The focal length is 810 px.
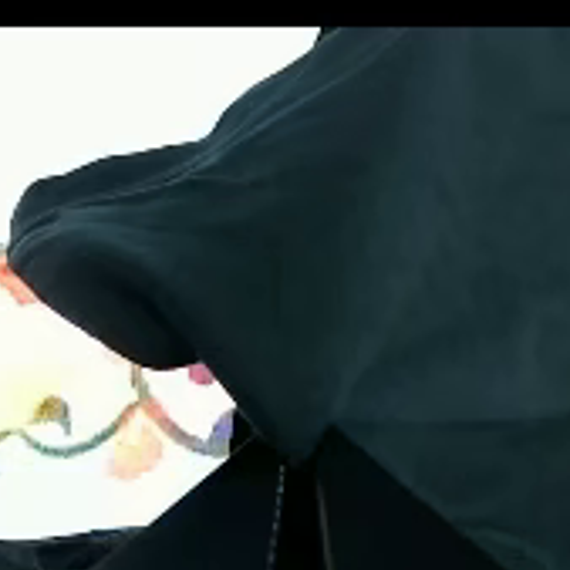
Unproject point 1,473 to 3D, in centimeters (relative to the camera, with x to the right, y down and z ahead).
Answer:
(-10.3, 6.9, 29.1)

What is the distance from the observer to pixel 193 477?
12.82 inches

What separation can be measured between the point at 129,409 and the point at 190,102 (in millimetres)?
119

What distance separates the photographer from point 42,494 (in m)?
0.30

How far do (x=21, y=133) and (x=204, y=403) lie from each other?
123 mm

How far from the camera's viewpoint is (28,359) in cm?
29.0

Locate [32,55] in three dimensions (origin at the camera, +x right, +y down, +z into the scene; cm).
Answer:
(-8.6, -7.8, 27.8)

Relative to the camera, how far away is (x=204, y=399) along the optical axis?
324 millimetres

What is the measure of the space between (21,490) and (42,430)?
24 mm

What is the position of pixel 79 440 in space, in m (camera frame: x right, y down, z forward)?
(-0.078, 0.059, 0.303)

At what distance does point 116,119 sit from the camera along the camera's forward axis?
0.29m

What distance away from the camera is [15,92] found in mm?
277

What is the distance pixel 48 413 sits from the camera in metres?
0.30

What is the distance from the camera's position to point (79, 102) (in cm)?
28.7

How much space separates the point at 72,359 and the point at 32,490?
0.05 meters

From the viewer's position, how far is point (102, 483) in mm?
309

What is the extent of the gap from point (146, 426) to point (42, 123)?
120mm

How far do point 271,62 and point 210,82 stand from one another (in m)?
0.03
